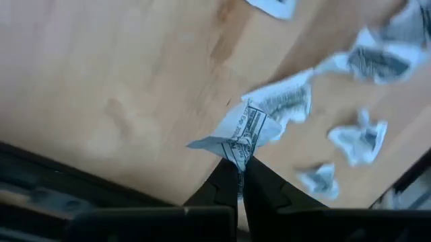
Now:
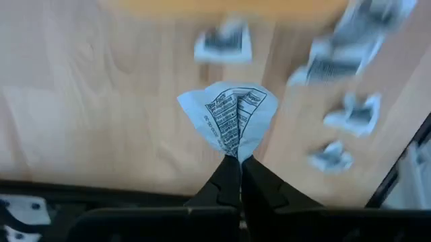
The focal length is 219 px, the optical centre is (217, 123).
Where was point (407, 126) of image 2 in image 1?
[396, 167]
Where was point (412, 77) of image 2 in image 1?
[420, 115]
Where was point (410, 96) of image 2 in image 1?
[411, 135]
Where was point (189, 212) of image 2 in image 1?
on the gripper
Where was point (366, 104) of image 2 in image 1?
[376, 129]
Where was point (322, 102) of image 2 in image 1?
[337, 111]
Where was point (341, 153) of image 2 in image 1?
[332, 179]
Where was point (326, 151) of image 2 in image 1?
[318, 172]
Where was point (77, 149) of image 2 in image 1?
out of view
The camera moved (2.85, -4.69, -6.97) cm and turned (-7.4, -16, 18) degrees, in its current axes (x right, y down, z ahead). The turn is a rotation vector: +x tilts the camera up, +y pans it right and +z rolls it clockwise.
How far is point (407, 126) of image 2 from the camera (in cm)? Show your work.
Same point in image 1: (396, 167)
Lens distortion: small
Corrected for the turn = (396, 167) rotated by (7.4, 16, -18) degrees = (534, 59)
Parallax in x = 534 − 407 = 127 px
Pixels from centre = 534 − 217 = 317 px
Depth = (focal length × move right − pixels from centre × move ahead) / parallax = (219 × 2.85 − 317 × (-6.97)) / 127 = (624.15 − (-2209.49)) / 127 = 2833.64 / 127 = 22.3 cm
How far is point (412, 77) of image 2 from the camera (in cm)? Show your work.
Same point in image 1: (420, 115)
Lens distortion: small
Corrected for the turn = (420, 115) rotated by (7.4, 16, -18) degrees = (566, -27)
Parallax in x = 566 − 412 = 154 px
Pixels from centre = 566 − 217 = 349 px
Depth = (focal length × move right − pixels from centre × move ahead) / parallax = (219 × 2.85 − 349 × (-6.97)) / 154 = (624.15 − (-2432.53)) / 154 = 3056.68 / 154 = 19.8 cm
